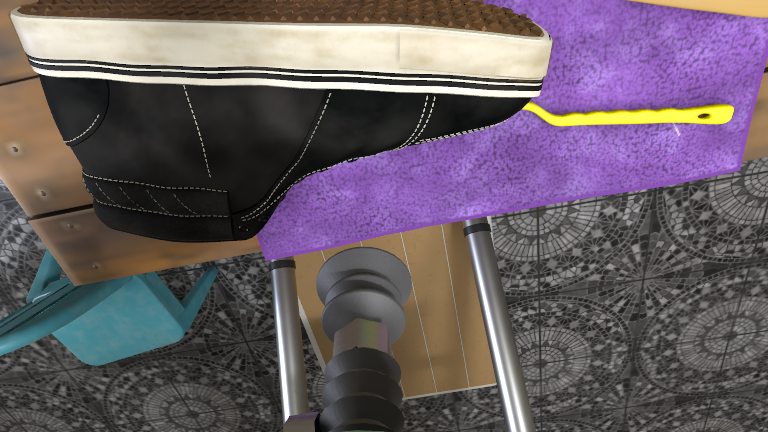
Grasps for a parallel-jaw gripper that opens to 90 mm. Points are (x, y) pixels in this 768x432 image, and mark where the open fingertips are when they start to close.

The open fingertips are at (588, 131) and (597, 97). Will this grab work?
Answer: Yes

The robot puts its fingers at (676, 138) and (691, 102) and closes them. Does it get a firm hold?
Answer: No

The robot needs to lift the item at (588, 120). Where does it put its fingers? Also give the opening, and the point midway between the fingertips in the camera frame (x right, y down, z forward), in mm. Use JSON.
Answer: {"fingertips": [[617, 133], [630, 91]], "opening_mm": 32, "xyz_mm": [175, -75, 344]}

